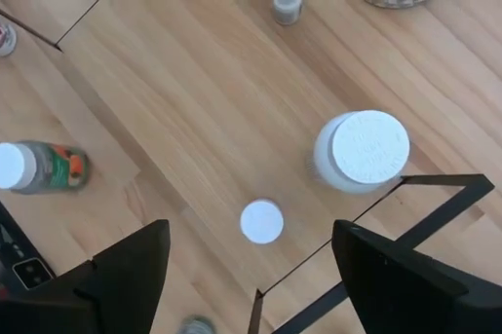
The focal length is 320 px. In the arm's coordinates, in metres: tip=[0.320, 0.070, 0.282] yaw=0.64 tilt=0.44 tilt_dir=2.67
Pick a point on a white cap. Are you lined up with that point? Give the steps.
White cap: at (9, 160)
Going straight down, the gripper lands at: (278, 205)
Offset right in the image: about -0.282 m
Offset up in the image: about 0.044 m
Image right, in the arm's axes = (cos(yaw), sin(yaw)) = (cos(0.64), sin(0.64)) = (0.802, 0.597)
Image up, in the arm's axes = (-sin(yaw), cos(yaw)) = (-0.597, 0.802)
Move = offset right * image right + offset up * image up = -0.282 * (0.802, 0.597) + 0.044 * (-0.597, 0.802) = (-0.252, -0.133) m
Goal = tip + move = (0.320, 0.070) + (-0.252, -0.133) = (0.068, -0.063) m
Distance to move = sqrt((-0.252)^2 + (-0.133)^2) = 0.285 m
Lined up (within 0.02 m)? 0.285 >= 0.02, so no
